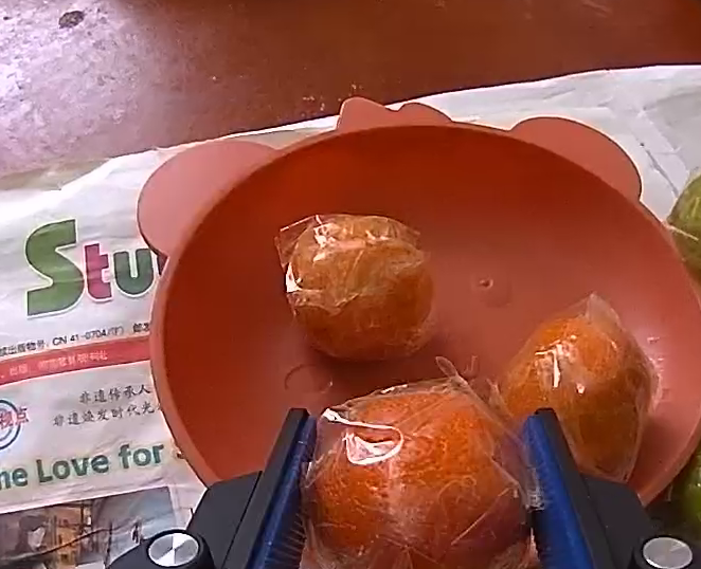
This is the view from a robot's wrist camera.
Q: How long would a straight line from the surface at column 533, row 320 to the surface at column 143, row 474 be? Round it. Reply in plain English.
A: A straight line from the surface at column 533, row 320 to the surface at column 143, row 474 would be 5 inches long.
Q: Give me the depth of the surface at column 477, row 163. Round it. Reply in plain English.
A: From the viewpoint of this photo, the surface at column 477, row 163 is 8 inches away.
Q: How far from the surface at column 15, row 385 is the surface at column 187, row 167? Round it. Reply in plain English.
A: The distance of the surface at column 187, row 167 from the surface at column 15, row 385 is about 3 inches.
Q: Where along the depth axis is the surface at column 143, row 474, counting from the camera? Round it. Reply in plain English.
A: The depth of the surface at column 143, row 474 is 6 inches.
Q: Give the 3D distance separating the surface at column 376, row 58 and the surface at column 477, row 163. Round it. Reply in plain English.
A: From the surface at column 376, row 58 to the surface at column 477, row 163 it is 3 inches.
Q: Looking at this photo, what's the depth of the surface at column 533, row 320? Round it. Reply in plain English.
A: Relative to the camera, the surface at column 533, row 320 sits at a depth of 8 inches.
